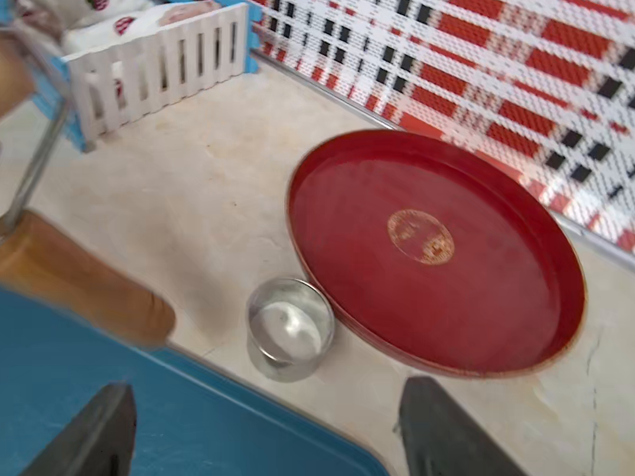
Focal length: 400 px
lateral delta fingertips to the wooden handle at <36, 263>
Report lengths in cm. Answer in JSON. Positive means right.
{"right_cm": -8.4}
